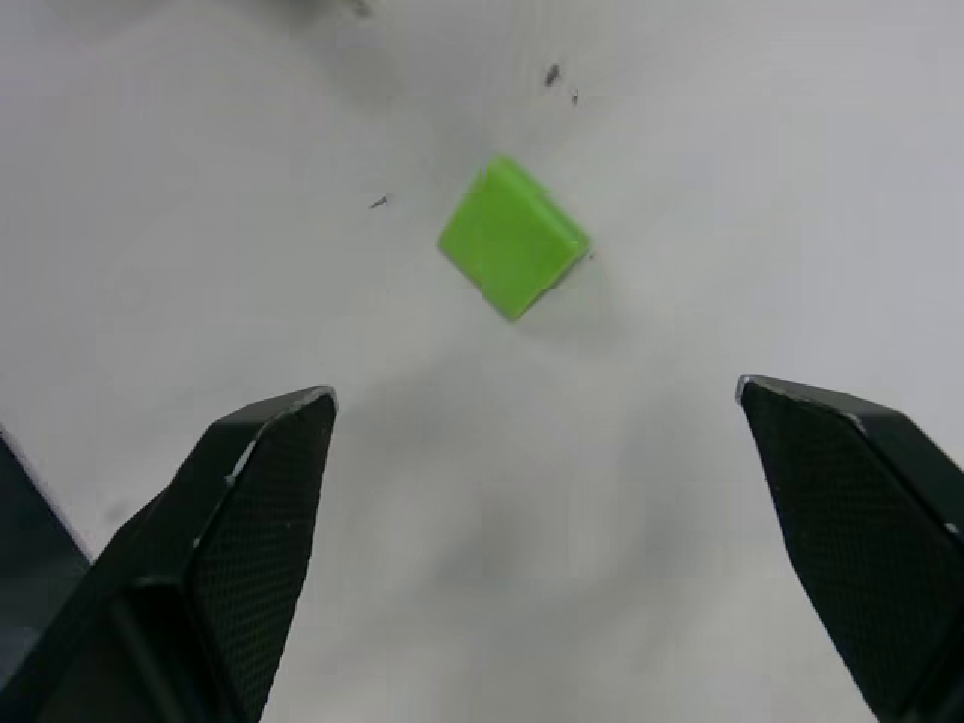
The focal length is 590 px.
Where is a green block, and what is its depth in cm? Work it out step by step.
Pixel: (512, 237)
Endpoints: (467, 192), (555, 287)
Size in pixels = sqrt((555 - 467)^2 + (287 - 192)^2) = 129 px
Real size: about 3.2 cm
Depth = focal length * real size / size in pixels = 590 * 3.2 / 129 = 14.6 cm
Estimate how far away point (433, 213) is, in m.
0.155
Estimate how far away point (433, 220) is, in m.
0.154
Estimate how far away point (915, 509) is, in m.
0.062
